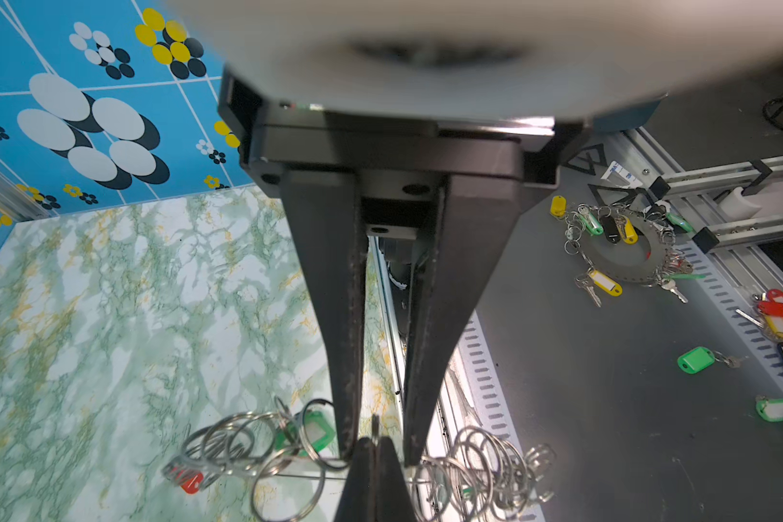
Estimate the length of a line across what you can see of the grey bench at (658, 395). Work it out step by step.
Actual span: about 30.8 cm
Edge pixels: (522, 441), (748, 366)
Span in the image = sqrt((748 - 522)^2 + (441 - 366)^2) = 238 px
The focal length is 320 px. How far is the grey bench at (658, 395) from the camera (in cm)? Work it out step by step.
Distance = focal length * actual span / span in the image = 320 * 30.8 / 238 = 41.4 cm
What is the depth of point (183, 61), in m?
0.54
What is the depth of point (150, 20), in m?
0.49
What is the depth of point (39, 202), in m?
0.69
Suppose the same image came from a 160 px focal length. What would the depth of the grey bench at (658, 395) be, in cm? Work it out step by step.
Distance = focal length * actual span / span in the image = 160 * 30.8 / 238 = 20.7 cm
